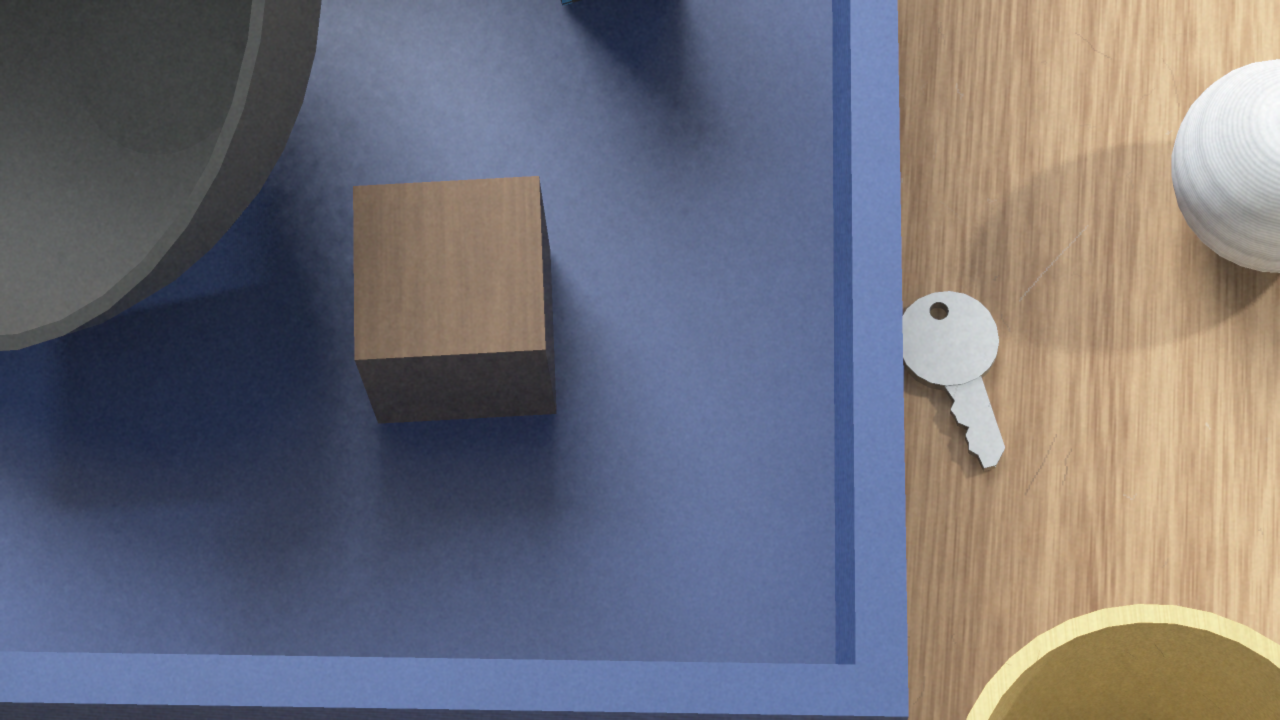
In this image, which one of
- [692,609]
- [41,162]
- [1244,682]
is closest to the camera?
[1244,682]

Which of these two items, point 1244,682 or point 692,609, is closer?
point 1244,682

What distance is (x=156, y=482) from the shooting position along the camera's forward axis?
51.1 cm

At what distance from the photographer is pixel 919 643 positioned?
49.8cm

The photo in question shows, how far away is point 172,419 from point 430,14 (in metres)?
0.105

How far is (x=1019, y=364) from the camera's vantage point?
1.699 feet

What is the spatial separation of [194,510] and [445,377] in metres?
0.061

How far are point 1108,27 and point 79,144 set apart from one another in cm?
22.1

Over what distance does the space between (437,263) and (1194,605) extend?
0.536 ft

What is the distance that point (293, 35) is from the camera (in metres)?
0.458

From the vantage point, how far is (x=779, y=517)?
0.505 m

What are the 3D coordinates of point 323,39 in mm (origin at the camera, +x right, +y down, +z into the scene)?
(-68, -69, 546)

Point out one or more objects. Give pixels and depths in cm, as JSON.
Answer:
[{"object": "block", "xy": [453, 299], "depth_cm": 48.4}]

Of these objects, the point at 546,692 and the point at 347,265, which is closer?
the point at 546,692

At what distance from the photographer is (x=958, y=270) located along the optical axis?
52.6cm

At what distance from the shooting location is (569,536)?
50.4 cm

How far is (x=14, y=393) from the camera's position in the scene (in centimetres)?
51.8

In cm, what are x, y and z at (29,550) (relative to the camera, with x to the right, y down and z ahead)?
(-12.2, 3.8, 50.6)
